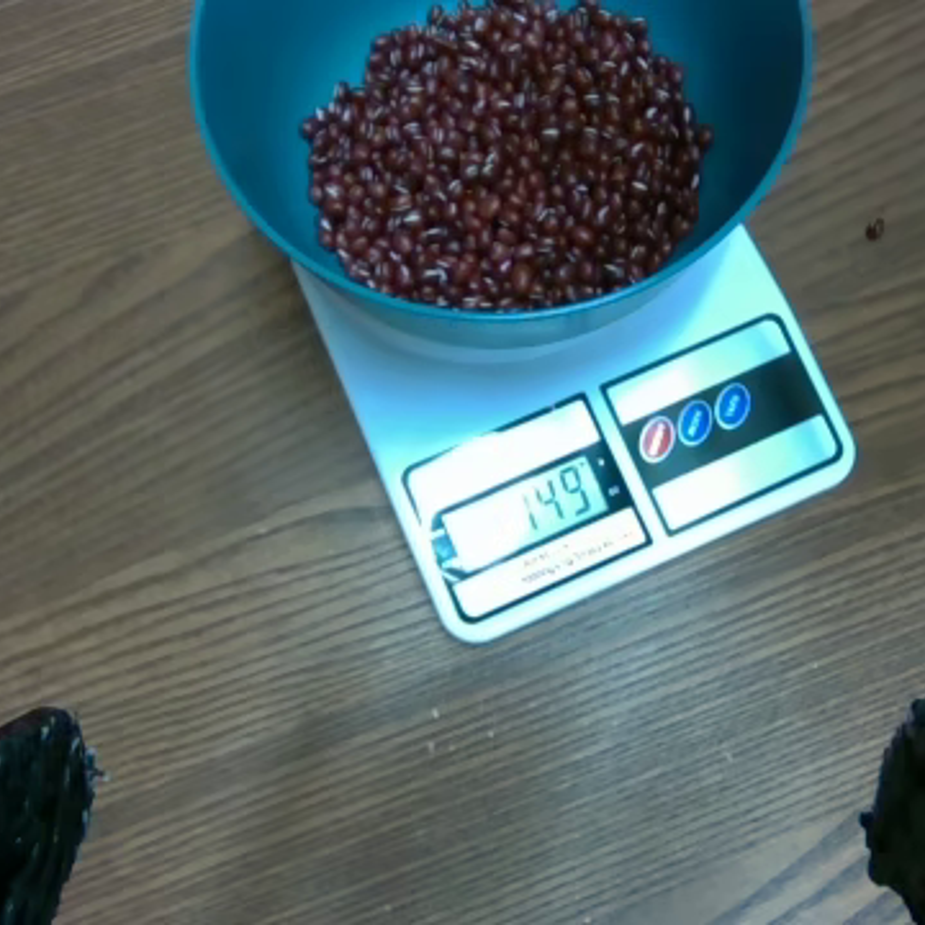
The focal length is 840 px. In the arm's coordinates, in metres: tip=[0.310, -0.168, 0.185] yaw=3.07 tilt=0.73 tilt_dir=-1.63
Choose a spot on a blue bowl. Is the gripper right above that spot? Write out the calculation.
Blue bowl: at (278, 50)
Going straight down, the gripper lands at: (500, 719)
Offset right in the picture ≈ -0.070 m
Offset up in the picture ≈ 0.202 m
Picture right, in the arm's axes = (cos(yaw), sin(yaw)) = (cos(3.07), sin(3.07)) = (-0.997, 0.072)
Picture up, in the arm's axes = (-sin(yaw), cos(yaw)) = (-0.072, -0.997)
Move = offset right · picture right + offset up · picture up = -0.070 · (-0.997, 0.072) + 0.202 · (-0.072, -0.997) = (0.055, -0.206) m
Target = tip + move = (0.310, -0.168) + (0.055, -0.206) = (0.365, -0.374) m
Distance to move = √(0.055² + (-0.206)²) = 0.213 m
Lined up (within 0.02 m)? 0.213 ≥ 0.02, so no
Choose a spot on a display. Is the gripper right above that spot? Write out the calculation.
Display: at (540, 504)
Going straight down, the gripper lands at: (500, 719)
Offset right in the picture ≈ 0.014 m
Offset up in the picture ≈ 0.070 m
Picture right, in the arm's axes = (cos(yaw), sin(yaw)) = (cos(3.07), sin(3.07)) = (-0.997, 0.072)
Picture up, in the arm's axes = (-sin(yaw), cos(yaw)) = (-0.072, -0.997)
Move = offset right · picture right + offset up · picture up = 0.014 · (-0.997, 0.072) + 0.070 · (-0.072, -0.997) = (-0.019, -0.069) m
Target = tip + move = (0.310, -0.168) + (-0.019, -0.069) = (0.291, -0.237) m
Distance to move = √((-0.019)² + (-0.069)²) = 0.072 m
Lined up (within 0.02 m)? 0.072 ≥ 0.02, so no
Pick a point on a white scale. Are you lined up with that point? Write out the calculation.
White scale: at (581, 453)
Going straight down, the gripper lands at: (500, 719)
Offset right in the picture ≈ 0.028 m
Offset up in the picture ≈ 0.087 m
Picture right, in the arm's axes = (cos(yaw), sin(yaw)) = (cos(3.07), sin(3.07)) = (-0.997, 0.072)
Picture up, in the arm's axes = (-sin(yaw), cos(yaw)) = (-0.072, -0.997)
Move = offset right · picture right + offset up · picture up = 0.028 · (-0.997, 0.072) + 0.087 · (-0.072, -0.997) = (-0.034, -0.085) m
Target = tip + move = (0.310, -0.168) + (-0.034, -0.085) = (0.276, -0.253) m
Distance to move = √((-0.034)² + (-0.085)²) = 0.092 m
Lined up (within 0.02 m)? 0.092 ≥ 0.02, so no
